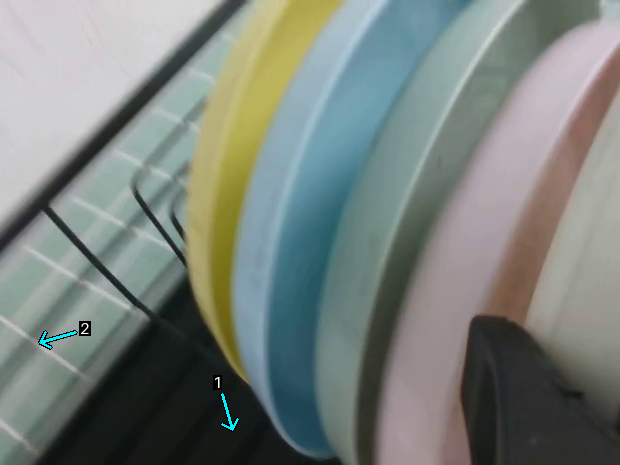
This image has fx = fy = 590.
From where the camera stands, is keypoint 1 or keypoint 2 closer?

keypoint 1

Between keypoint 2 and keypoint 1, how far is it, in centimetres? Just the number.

17.6

